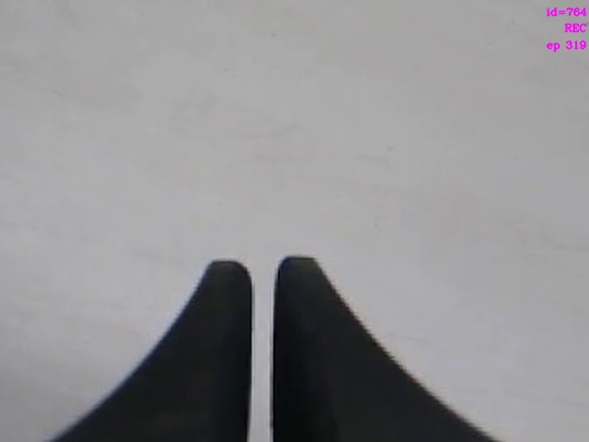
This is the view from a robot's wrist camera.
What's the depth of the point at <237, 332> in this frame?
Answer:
3.7 inches
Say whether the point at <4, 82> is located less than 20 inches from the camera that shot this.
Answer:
Yep
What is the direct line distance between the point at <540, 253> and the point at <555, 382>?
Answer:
1.7 inches
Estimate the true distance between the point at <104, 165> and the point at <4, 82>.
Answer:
1.9 inches
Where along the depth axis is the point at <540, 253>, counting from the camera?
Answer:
11.9 inches
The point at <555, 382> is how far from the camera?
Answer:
11.5 inches
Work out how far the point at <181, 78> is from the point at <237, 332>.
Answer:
8.6 inches
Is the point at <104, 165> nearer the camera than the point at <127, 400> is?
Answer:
Nope
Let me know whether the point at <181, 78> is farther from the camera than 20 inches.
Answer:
Nope
